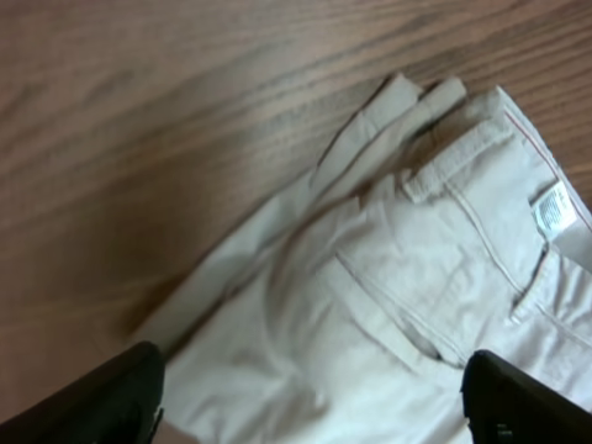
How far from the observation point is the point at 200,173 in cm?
24.3

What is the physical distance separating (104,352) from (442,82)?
10.80 inches

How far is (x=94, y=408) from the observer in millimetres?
69

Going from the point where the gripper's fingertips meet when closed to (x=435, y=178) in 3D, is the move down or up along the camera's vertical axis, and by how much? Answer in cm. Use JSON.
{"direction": "up", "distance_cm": 5.8}

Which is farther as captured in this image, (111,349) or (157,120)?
(111,349)

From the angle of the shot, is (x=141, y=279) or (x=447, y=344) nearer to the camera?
(x=447, y=344)

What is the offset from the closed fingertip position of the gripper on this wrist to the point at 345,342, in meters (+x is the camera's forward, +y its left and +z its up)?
(0.126, -0.024, -0.033)

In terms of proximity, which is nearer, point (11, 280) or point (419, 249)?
point (419, 249)

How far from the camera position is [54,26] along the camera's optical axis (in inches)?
8.54

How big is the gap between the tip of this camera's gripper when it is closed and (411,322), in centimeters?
14.2

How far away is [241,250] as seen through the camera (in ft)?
0.839

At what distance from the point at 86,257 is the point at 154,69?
116 millimetres

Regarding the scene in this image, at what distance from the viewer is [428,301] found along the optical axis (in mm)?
221

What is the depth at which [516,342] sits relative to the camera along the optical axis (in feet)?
0.809

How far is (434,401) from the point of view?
237mm

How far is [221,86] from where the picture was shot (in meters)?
0.234

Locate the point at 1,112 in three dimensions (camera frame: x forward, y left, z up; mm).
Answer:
(222, 157, 59)

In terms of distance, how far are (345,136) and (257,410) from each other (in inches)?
6.95

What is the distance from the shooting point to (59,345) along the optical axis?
0.251 metres

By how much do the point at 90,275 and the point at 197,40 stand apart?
152 millimetres

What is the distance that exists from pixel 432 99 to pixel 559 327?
16.7cm

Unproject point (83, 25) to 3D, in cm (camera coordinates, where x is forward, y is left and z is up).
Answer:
(21.9, 11.3, 10.5)

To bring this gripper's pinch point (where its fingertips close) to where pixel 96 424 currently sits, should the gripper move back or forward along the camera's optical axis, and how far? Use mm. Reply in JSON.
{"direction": "back", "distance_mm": 25}

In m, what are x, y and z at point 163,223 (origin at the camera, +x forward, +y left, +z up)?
(0.246, 0.079, -0.001)

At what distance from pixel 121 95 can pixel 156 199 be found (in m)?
0.060
